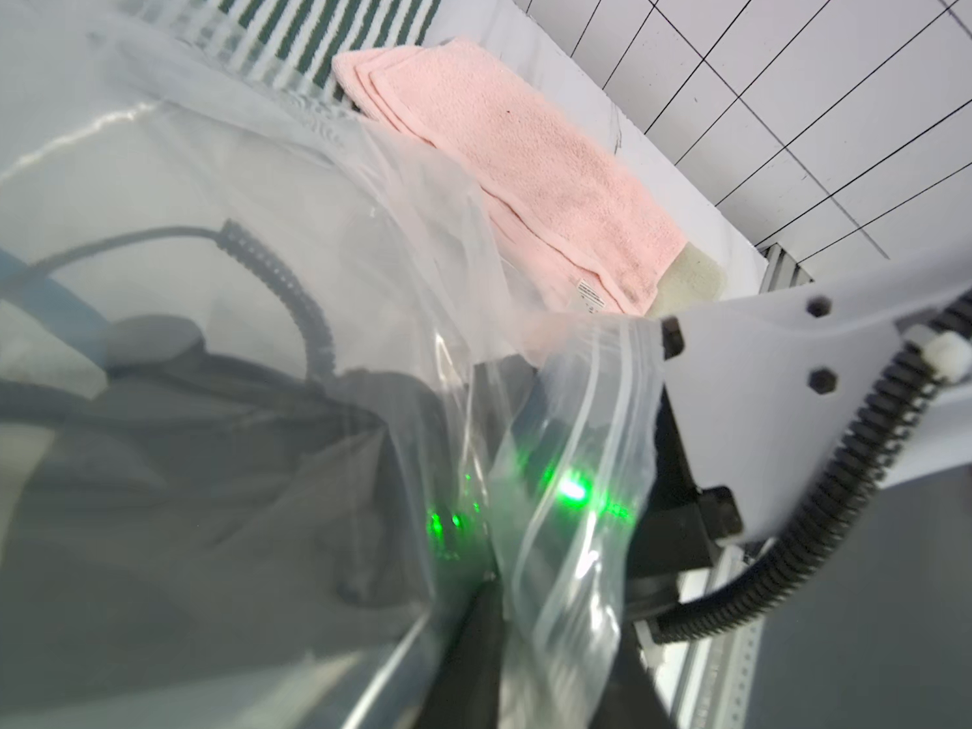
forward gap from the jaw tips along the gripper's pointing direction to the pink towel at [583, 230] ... 13.9 inches
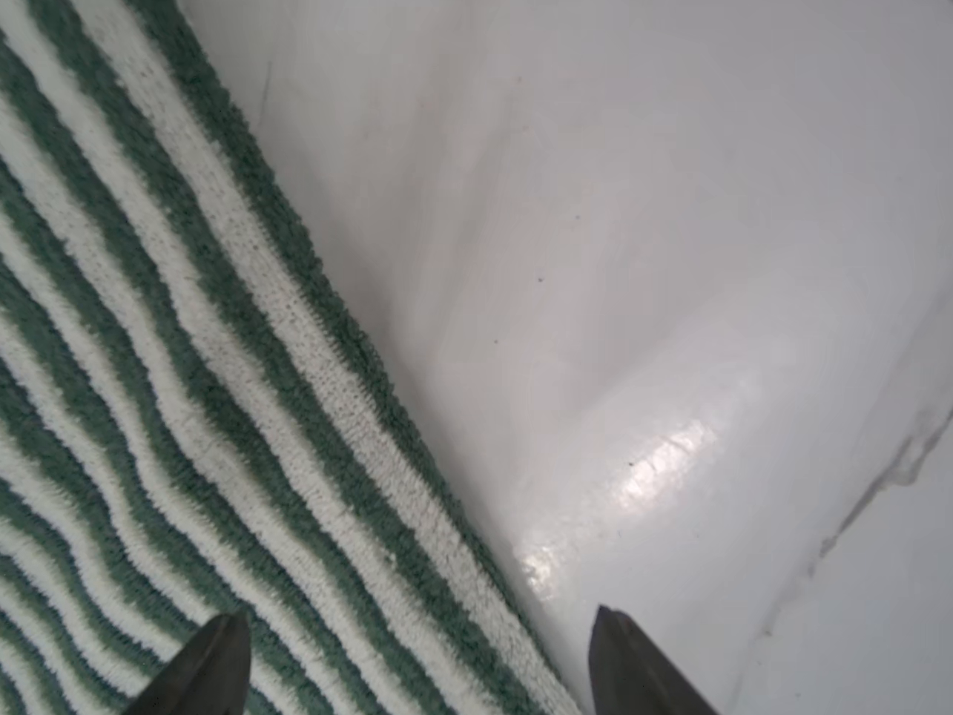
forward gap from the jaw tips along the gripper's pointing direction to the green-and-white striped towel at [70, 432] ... 1.9 inches
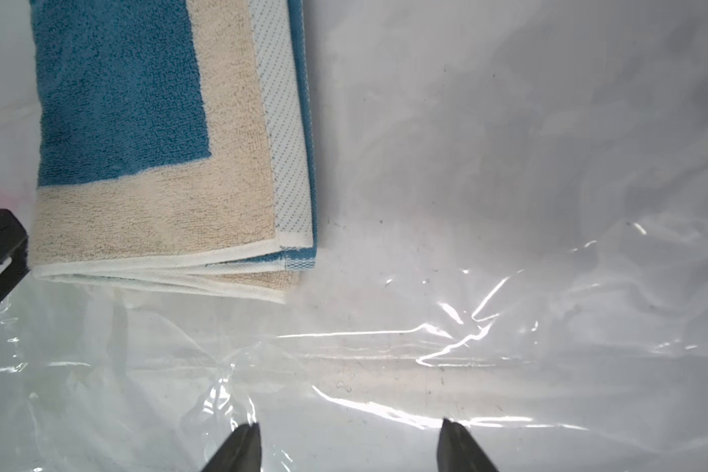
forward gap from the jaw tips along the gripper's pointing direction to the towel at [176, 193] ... 4.2 inches
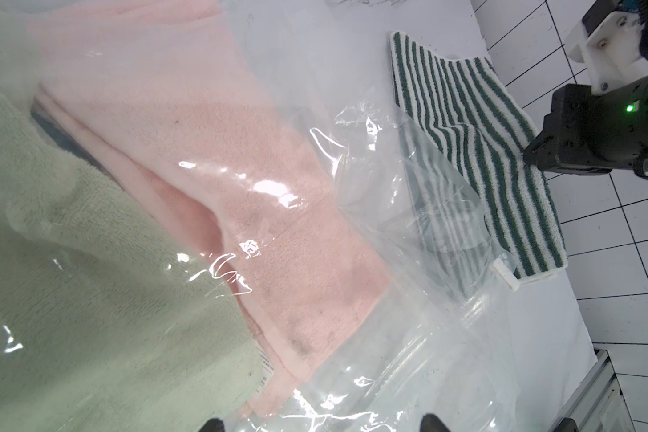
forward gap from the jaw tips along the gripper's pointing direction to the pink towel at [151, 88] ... 7.2 inches
